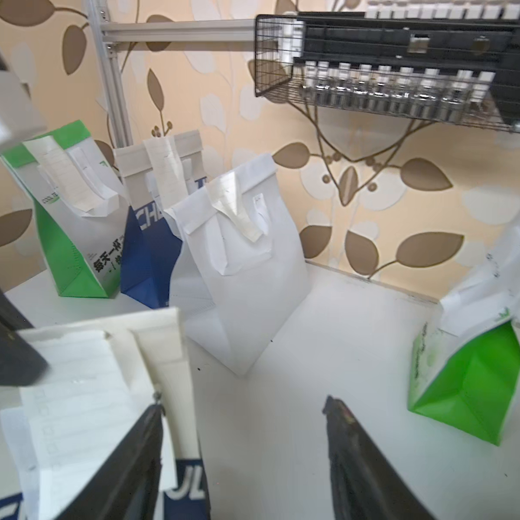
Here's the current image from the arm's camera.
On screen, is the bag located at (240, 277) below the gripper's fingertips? No.
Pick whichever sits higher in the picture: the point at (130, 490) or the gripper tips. The gripper tips.
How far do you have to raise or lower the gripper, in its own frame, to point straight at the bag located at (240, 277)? 5 in down.
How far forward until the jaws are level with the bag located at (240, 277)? About 12 in.
